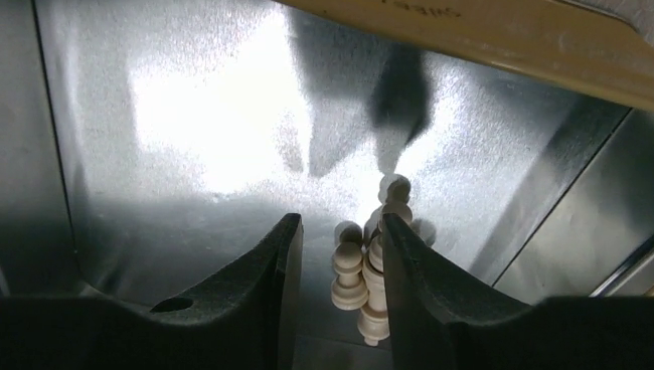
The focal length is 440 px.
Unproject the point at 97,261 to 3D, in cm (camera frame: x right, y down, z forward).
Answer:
(-10.3, 3.5, 20.1)

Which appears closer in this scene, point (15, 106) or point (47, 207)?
point (15, 106)

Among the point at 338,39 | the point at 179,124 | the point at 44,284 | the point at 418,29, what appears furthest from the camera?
the point at 44,284

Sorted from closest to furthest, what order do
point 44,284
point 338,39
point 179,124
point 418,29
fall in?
point 418,29, point 338,39, point 179,124, point 44,284

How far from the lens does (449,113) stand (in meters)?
0.14

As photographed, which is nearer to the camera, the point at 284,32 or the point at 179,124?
the point at 284,32

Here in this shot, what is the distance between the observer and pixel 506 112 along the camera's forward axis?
0.454 ft

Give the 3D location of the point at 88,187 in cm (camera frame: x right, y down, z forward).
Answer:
(-9.3, 0.1, 17.4)

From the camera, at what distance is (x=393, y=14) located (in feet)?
0.25

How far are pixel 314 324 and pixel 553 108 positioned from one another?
0.495 ft

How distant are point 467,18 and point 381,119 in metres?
0.06

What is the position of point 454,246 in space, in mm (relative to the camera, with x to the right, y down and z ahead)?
(53, 26, 180)

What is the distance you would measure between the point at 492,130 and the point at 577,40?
52 mm

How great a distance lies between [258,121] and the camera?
149 mm

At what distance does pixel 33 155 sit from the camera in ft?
0.49

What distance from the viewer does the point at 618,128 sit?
0.14 metres

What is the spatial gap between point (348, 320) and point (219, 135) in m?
0.12

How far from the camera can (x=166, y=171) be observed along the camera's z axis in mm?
166

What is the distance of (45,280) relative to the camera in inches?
6.93

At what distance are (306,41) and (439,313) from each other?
0.09 meters

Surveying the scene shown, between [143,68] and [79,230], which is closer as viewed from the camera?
[143,68]

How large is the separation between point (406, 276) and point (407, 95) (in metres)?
0.07

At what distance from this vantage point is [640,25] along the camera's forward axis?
120 millimetres
